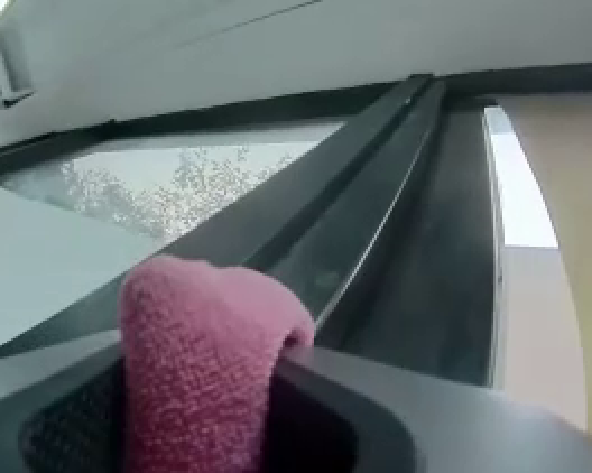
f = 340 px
### Is pixel [243, 388] farther from the camera than pixel [276, 54], or is it the other way around?
pixel [276, 54]

### Estimate how far from the lens the cloth at [196, 427] is. Use inches. Just the number.
3.5

### Is pixel [149, 406] less than 7 in away from where the picture was taken?
yes

### is pixel [77, 350] further away than 2 in from cam
yes

### Is pixel [160, 115] out past 41 in from the camera?
yes

### distance from camera to pixel [232, 77]? Use inches. Just the number.
48.6

### I want to know how far pixel [198, 23] is from the camera. Use inches. Just the number.
46.7

### Estimate the distance that separates the cloth at [196, 427] and pixel [160, 115]. Use inches. Just the number.
65.1

